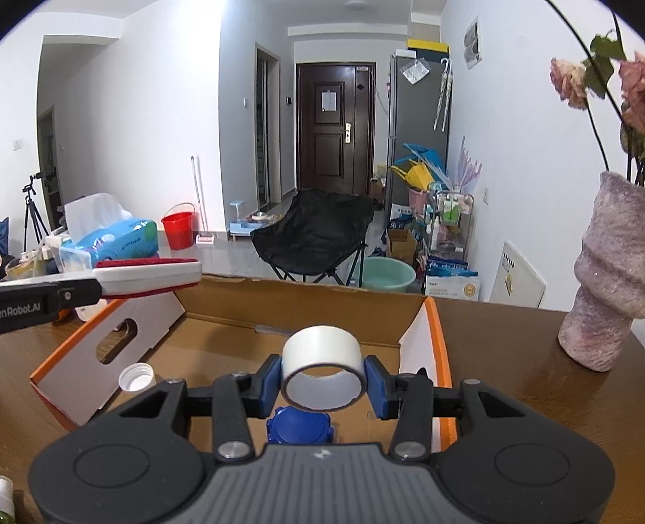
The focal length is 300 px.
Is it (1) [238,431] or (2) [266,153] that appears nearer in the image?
(1) [238,431]

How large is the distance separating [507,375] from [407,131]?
271.7cm

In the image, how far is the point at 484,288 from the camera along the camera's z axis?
141.5 centimetres

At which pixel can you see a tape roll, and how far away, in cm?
(321, 364), 12.7 cm

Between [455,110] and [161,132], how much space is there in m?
2.714

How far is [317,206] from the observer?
5.297 ft

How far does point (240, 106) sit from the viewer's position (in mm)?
2543

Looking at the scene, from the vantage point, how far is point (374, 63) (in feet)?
11.156

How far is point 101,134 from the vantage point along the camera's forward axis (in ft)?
7.780

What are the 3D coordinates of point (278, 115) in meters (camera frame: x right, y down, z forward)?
(-0.598, -2.321, 3.453)

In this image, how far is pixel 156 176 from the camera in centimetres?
254.4

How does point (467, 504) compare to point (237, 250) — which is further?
point (237, 250)

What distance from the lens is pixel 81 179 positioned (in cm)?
270.5

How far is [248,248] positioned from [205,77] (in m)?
1.670

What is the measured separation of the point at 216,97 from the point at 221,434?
282.0 cm

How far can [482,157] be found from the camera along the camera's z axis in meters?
1.493

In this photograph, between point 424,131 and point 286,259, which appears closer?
point 286,259

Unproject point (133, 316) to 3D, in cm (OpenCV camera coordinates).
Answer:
(-22.0, 2.9, 29.7)
